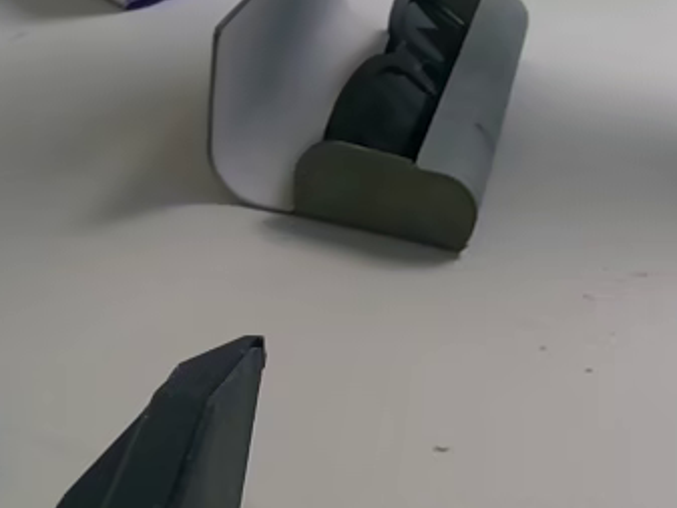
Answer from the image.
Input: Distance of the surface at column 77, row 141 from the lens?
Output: 29.8 centimeters
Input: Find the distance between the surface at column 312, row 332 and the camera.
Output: 23.3 centimeters
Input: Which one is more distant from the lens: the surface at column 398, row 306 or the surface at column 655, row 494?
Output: the surface at column 398, row 306
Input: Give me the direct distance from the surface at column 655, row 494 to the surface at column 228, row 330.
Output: 12.6 centimeters
